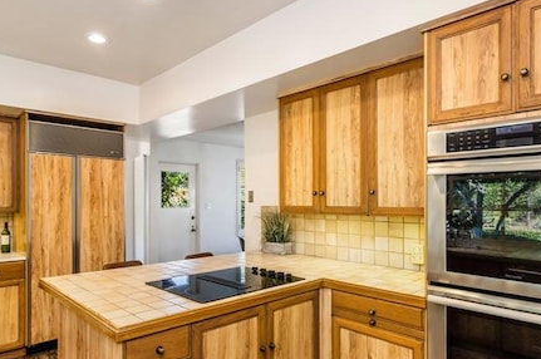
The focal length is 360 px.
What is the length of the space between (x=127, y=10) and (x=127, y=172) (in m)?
2.37

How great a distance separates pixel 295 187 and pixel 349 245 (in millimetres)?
626

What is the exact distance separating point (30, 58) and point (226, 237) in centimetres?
492

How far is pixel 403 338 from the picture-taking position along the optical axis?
1921 millimetres

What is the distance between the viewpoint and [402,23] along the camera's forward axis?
1960 mm

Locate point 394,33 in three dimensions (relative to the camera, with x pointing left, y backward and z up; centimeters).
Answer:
(-63, -198, 74)

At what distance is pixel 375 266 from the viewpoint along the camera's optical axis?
8.71ft

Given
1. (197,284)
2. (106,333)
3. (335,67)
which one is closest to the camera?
(106,333)

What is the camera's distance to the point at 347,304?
2.16m

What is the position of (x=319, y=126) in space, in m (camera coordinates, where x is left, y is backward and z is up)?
(-0.36, -2.84, 0.40)

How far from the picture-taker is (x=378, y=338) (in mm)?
2014

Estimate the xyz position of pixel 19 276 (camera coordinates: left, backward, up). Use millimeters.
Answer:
(2338, -3071, -905)

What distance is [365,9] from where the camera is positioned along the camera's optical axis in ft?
6.91

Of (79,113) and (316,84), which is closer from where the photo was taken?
(316,84)

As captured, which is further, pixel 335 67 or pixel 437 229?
pixel 335 67

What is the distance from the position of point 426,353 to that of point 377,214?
2.98ft

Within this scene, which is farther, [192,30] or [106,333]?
[192,30]

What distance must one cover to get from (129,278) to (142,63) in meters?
2.13

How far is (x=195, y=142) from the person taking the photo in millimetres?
6760

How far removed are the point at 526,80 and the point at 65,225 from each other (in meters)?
3.67

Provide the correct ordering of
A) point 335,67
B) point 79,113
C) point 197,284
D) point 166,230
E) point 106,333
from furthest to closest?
point 166,230 → point 79,113 → point 335,67 → point 197,284 → point 106,333

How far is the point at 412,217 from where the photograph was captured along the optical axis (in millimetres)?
2575

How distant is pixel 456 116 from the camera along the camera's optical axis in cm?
179
